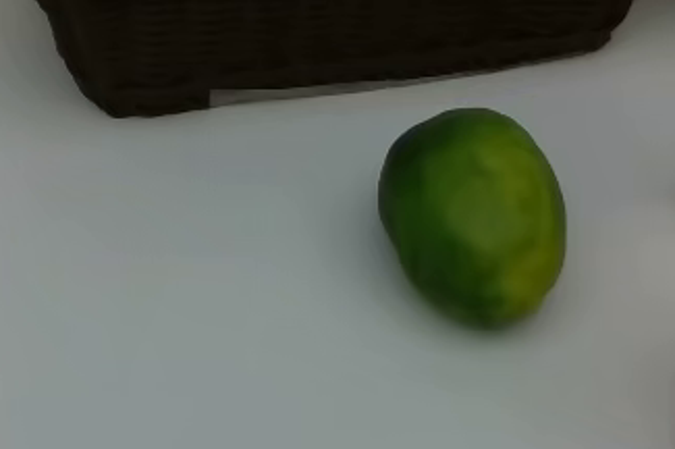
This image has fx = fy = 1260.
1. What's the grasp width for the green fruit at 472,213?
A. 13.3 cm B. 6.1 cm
B
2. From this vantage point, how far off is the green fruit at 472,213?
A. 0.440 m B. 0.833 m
A
